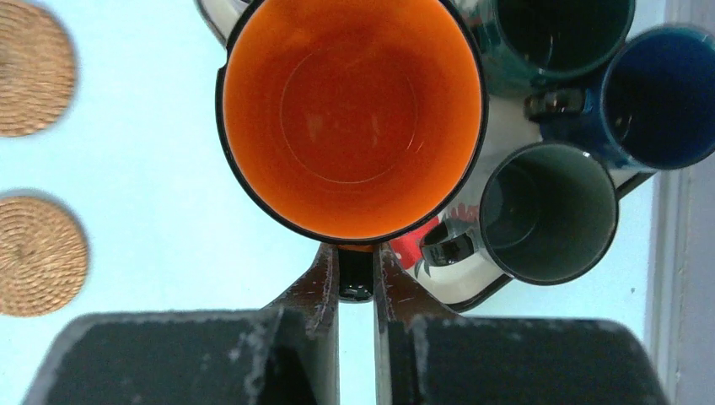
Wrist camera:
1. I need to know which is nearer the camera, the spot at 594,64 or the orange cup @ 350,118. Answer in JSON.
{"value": "orange cup @ 350,118"}
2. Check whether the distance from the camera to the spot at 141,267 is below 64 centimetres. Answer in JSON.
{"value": true}
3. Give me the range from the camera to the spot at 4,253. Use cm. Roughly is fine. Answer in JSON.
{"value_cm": 29}
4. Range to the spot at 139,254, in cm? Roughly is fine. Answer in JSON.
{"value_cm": 30}
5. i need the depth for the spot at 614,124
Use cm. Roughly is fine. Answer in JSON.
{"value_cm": 30}
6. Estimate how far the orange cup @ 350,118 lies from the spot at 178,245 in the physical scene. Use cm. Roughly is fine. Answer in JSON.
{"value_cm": 22}
